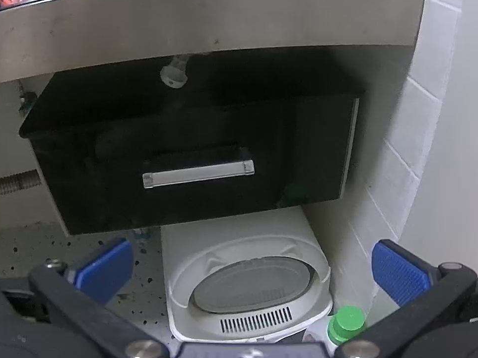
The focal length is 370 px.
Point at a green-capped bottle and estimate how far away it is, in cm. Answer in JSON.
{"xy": [348, 323], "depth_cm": 54.0}
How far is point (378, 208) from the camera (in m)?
0.51
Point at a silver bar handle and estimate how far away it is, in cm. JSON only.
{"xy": [199, 174], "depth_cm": 46.8}
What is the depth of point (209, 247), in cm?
59.4
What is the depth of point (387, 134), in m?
0.46
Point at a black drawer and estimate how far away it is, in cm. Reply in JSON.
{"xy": [196, 143], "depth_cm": 47.1}
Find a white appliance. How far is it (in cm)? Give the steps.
Pixel: (246, 282)
Opposite edges: (166, 290), (329, 268)
Size in pixels = √((329 − 166)² + (290 − 268)²) = 164 px
Physical size ≈ 29.9 cm
Distance from the camera = focal length × physical size ÷ size in pixels = 370 × 29.9 ÷ 164 = 67.5 cm
